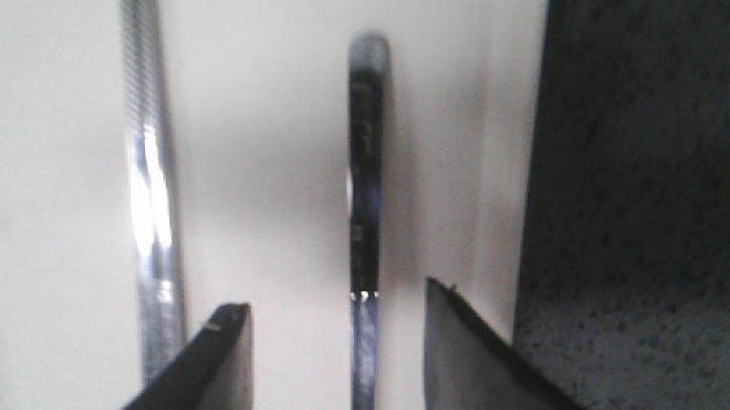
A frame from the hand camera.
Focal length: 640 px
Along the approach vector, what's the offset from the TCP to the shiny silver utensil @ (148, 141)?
About 54 mm, forward only.

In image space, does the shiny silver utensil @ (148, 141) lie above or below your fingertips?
In the picture, the shiny silver utensil @ (148, 141) is above the fingertips.

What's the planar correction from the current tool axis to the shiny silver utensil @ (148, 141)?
Move the gripper 48 mm left and 22 mm up.

